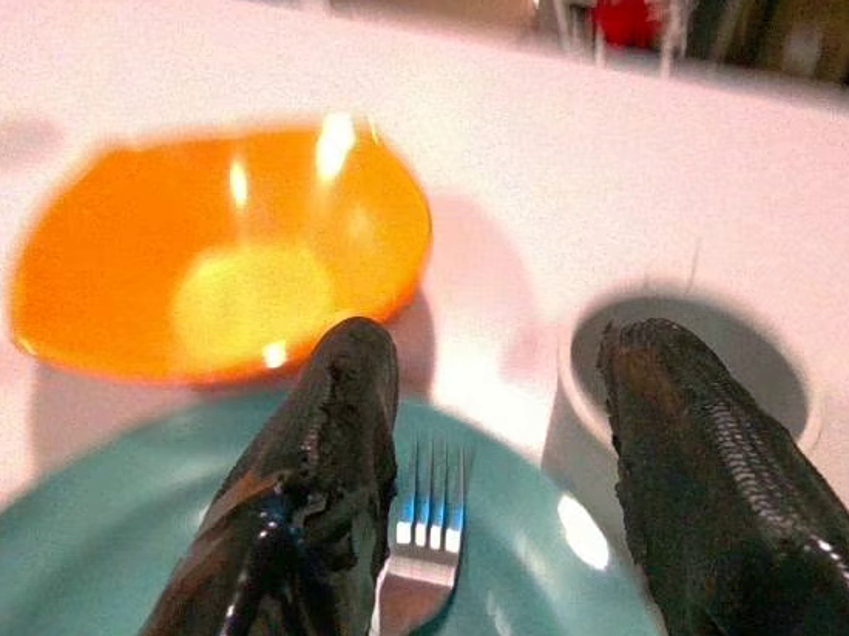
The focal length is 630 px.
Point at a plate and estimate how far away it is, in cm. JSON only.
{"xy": [196, 258], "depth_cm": 33.1}
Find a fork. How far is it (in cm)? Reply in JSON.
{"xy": [416, 585], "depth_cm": 20.0}
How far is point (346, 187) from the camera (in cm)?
32.6
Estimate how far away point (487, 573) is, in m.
0.198
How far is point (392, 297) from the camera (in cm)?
24.9
